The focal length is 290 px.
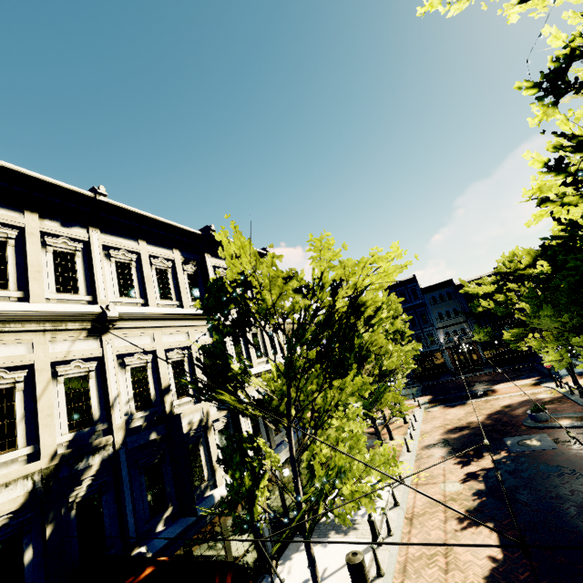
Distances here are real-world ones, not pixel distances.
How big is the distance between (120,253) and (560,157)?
13240mm

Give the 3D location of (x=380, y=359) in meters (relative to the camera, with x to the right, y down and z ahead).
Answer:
(5.09, 3.89, 16.70)

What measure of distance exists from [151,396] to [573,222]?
13.4 m

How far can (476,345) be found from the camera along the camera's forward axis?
3875cm

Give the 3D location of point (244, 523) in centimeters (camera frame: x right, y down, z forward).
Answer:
(-117, 579, 728)

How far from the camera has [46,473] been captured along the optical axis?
668 cm

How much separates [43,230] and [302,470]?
15.1m

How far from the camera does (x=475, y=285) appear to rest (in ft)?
122

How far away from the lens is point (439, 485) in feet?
46.1

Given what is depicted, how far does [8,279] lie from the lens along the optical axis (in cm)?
741

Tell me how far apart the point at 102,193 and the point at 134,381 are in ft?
20.5

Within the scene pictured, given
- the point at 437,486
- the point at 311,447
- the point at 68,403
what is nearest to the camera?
the point at 68,403

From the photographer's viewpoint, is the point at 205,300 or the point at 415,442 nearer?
the point at 205,300

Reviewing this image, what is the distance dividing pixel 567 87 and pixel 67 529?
15.6 meters

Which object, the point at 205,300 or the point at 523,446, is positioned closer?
the point at 205,300

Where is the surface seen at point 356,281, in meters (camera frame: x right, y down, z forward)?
(1.86, -0.30, 8.31)

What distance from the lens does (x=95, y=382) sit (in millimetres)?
8359

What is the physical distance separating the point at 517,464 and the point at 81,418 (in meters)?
18.3

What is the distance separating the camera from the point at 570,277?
6426 millimetres

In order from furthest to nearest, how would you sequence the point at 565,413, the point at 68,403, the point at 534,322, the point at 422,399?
the point at 422,399 → the point at 534,322 → the point at 565,413 → the point at 68,403

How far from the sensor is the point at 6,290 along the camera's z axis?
7.31 meters

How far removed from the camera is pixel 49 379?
7301 millimetres

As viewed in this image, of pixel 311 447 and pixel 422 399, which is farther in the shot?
pixel 422 399
